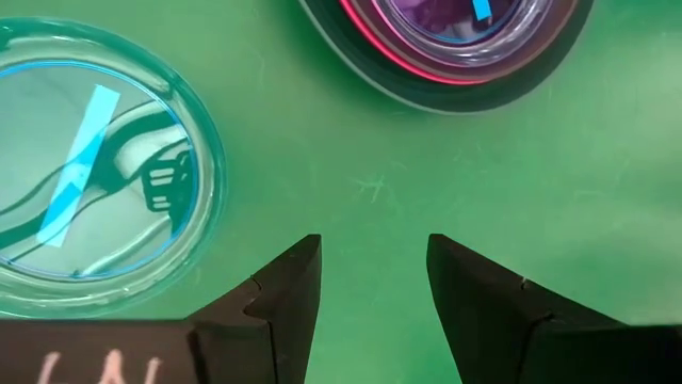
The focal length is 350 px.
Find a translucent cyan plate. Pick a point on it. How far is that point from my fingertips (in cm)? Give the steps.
Where the fingertips would meet: at (376, 255), depth ~ 11.0 cm
Translucent cyan plate: at (112, 172), depth ~ 19.6 cm
Ahead = object depth - fingertip depth = 19.6 - 11.0 = 8.6 cm
Right of the fingertips ~ -14.3 cm
Down from the fingertips ~ -3.2 cm
Distance = sqrt(ahead**2 + right**2 + down**2) = sqrt(8.6**2 + (-14.3)**2 + (-3.2)**2) = 17.0 cm
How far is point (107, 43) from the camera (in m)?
0.19
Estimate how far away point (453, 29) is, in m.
0.24
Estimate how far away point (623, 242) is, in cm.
36.7
